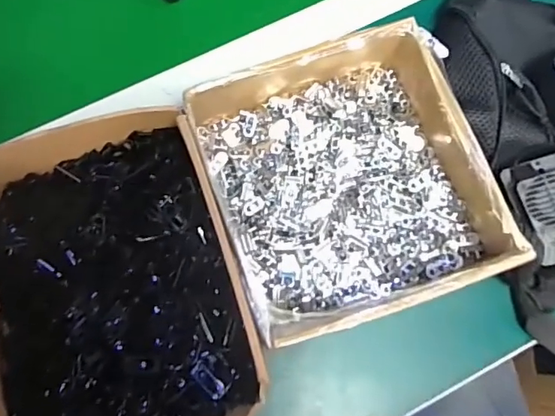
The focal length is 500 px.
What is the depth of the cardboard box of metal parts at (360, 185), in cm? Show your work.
Edges: (214, 221), (473, 131)
Actual size ≈ 21.2 cm
Size in the image = √((473 - 214)² + (221 - 131)²) = 274 px
Distance from the camera = focal length · actual size / size in the image = 500 · 21.2 / 274 = 38.7 cm
